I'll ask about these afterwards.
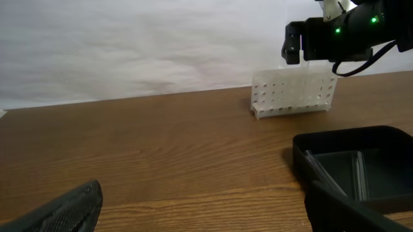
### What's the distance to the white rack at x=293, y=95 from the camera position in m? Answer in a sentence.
I'd estimate 0.458 m.

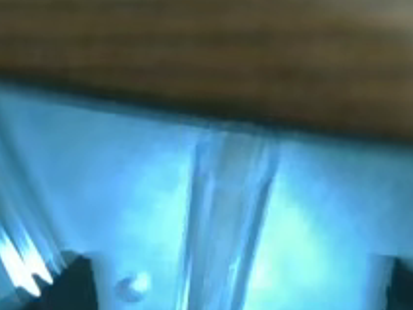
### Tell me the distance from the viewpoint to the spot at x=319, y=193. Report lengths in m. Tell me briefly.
0.176 m, roughly.

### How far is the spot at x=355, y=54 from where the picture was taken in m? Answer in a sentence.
That's 0.164 m.

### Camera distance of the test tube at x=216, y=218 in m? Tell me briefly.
Somewhere near 0.182 m.

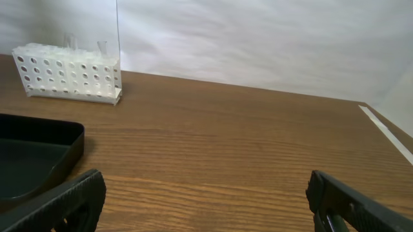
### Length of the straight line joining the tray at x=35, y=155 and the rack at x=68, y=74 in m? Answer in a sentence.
It comes to 0.178 m.

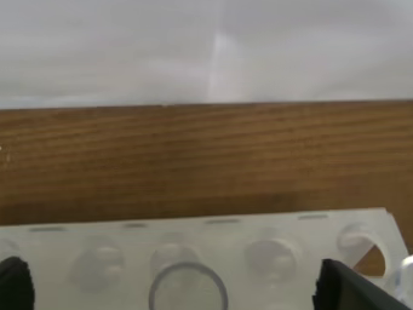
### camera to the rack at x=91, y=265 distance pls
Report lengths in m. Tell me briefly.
0.127 m.

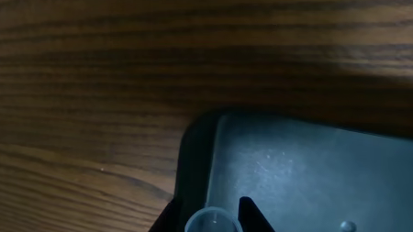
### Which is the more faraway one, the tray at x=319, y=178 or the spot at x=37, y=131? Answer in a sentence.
That's the spot at x=37, y=131.

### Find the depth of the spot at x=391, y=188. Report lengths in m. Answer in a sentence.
It's roughly 0.154 m from the lens.

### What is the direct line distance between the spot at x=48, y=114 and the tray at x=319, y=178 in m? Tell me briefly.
0.162 m

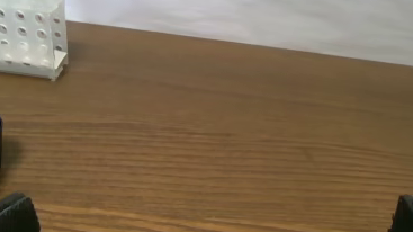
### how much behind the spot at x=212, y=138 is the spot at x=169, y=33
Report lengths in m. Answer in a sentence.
It's 0.219 m deeper.

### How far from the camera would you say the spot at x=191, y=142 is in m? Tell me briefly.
About 0.392 m from the camera.

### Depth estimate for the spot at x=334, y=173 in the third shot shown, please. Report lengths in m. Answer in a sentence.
That's 0.375 m.

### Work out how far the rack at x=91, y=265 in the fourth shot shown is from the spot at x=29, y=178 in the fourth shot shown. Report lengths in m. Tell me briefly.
~0.149 m

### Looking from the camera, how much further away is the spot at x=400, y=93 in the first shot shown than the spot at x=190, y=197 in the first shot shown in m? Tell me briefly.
Around 0.237 m, I think.

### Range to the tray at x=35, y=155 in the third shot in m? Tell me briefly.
Estimated at 0.304 m.

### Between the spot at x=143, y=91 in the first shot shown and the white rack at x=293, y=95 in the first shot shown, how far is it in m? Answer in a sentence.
It's about 0.412 m.

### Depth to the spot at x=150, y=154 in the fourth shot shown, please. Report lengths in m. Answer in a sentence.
The depth is 0.266 m.

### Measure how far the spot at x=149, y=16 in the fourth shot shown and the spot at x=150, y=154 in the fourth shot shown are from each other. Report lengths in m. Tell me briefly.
0.088 m

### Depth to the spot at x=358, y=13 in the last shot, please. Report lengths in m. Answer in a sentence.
That's 0.604 m.

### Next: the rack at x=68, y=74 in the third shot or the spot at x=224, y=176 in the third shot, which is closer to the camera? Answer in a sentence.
The spot at x=224, y=176 in the third shot is closer.

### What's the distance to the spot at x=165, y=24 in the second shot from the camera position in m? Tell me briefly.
Around 0.167 m.

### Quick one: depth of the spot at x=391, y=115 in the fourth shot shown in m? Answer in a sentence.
I'd estimate 0.305 m.

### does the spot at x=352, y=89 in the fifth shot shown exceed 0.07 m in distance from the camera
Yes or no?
yes

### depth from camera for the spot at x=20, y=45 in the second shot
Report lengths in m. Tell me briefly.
Roughly 0.173 m from the viewpoint.

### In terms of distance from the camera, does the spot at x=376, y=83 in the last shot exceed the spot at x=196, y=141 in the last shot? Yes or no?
yes

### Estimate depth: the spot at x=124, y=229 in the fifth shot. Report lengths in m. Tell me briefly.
Roughly 0.193 m.

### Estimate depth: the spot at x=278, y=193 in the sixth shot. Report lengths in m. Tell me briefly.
Looks like 0.347 m.

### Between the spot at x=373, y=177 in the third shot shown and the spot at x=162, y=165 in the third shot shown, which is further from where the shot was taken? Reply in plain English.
The spot at x=373, y=177 in the third shot shown, I'd say.

